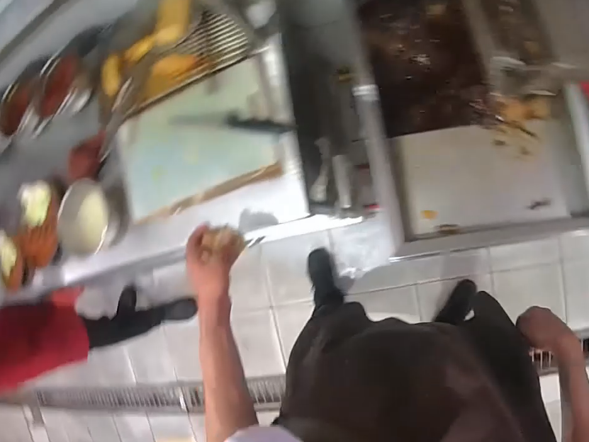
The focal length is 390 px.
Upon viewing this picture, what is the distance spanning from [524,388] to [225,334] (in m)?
0.380

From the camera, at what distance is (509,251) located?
51.79 inches

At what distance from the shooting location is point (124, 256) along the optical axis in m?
0.846

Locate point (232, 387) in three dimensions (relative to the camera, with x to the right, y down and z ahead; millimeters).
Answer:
(-86, 212, 467)

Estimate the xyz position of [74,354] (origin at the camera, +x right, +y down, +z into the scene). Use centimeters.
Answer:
(-91.3, 47.7, 132.0)

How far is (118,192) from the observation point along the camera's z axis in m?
0.813

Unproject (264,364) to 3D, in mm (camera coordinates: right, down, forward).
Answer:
(-145, 622, 1616)

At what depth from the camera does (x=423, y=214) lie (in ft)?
2.272

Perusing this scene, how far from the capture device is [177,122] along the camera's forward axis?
76.3cm

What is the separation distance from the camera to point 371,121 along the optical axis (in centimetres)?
64.8

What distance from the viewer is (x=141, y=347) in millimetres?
1775

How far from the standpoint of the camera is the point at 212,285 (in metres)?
0.537

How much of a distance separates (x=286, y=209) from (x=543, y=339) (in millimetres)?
481

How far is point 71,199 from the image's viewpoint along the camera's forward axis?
0.832 meters

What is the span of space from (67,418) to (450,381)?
9.034 ft
